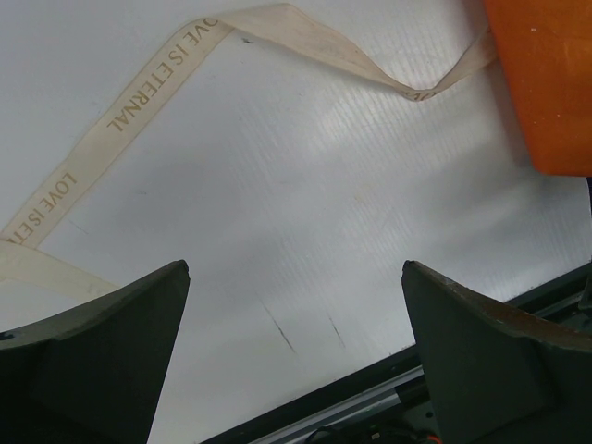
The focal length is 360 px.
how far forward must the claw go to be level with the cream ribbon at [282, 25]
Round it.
about 17cm
